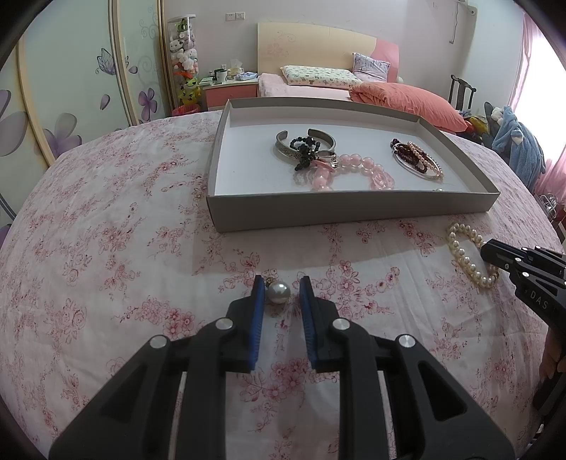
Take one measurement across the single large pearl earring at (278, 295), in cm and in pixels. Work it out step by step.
Actual size ≈ 1.3 cm
Opposite edges: (278, 304), (279, 281)
Apparent size = √((279 − 278)² + (304 − 281)²) = 23 px
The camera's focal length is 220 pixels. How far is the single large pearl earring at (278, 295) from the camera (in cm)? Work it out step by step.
Distance from the camera = focal length × actual size ÷ apparent size = 220 × 1.3 ÷ 23 = 12.4 cm
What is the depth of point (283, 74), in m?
1.665
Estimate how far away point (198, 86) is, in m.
1.445
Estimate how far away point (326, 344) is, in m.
0.070
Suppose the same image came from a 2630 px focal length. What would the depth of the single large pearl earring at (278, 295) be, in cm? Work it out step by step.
Distance from the camera = focal length × actual size ÷ apparent size = 2630 × 1.3 ÷ 23 = 148.7 cm
